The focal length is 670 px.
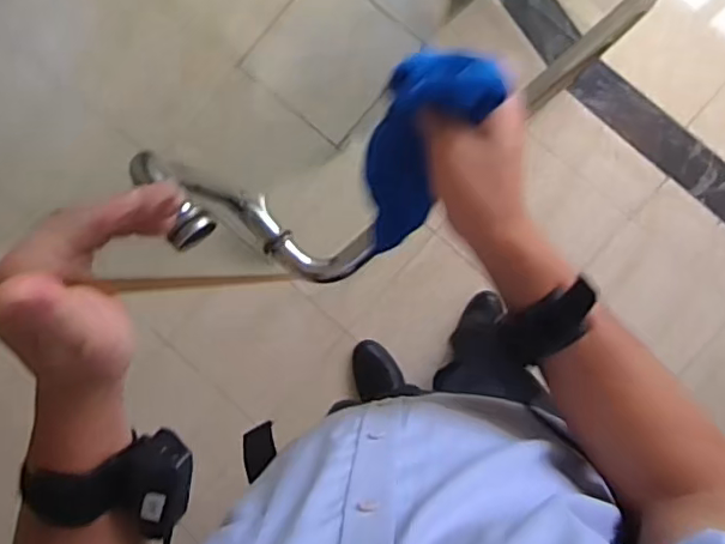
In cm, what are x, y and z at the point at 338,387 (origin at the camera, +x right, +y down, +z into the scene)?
(-5.2, 25.2, 146.0)

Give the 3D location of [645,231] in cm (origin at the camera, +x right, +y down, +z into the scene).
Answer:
(60.0, -8.5, 142.4)

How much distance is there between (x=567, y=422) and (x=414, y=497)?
0.165 meters

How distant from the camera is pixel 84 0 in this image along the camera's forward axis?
149.9 centimetres

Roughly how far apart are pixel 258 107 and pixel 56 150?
1.494 ft

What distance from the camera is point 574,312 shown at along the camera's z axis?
0.453 meters

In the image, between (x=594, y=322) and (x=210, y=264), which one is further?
(x=210, y=264)

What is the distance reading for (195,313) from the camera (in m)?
1.558

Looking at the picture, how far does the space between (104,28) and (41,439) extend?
134.8 cm

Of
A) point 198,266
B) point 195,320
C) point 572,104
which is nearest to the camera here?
point 198,266

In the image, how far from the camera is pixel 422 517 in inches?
13.78

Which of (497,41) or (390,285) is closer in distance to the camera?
(497,41)

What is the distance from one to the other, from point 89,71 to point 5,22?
0.201m

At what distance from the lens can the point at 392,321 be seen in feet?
4.869

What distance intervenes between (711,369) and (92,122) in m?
1.463

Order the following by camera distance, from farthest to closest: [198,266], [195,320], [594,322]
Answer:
[195,320] → [198,266] → [594,322]

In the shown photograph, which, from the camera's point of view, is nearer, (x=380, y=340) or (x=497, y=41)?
(x=497, y=41)

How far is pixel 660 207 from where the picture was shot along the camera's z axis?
4.616ft

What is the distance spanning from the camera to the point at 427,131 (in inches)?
18.00

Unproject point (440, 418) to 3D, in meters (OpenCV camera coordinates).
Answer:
(0.055, 0.104, 0.474)

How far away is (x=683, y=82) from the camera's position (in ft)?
4.555

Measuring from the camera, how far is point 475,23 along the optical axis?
131.4cm

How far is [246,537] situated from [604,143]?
4.146 feet
